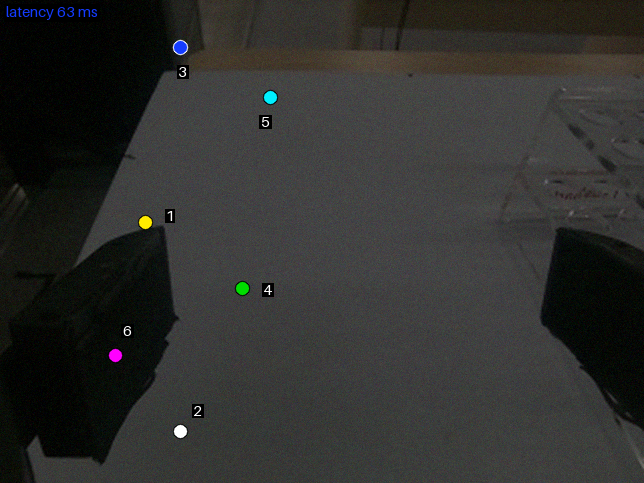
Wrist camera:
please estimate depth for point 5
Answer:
32.4 centimetres.
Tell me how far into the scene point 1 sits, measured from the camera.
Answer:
Roughly 22.0 centimetres.
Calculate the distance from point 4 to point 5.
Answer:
Straight line: 18.3 centimetres.
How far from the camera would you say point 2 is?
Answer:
It's about 14.6 centimetres away.
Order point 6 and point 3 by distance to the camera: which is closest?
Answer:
Point 6, it seems.
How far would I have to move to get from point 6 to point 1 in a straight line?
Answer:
Somewhere around 16.2 centimetres.
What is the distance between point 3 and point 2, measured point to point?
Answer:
Just about 145.6 centimetres.
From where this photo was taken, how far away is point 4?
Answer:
Around 19.3 centimetres.
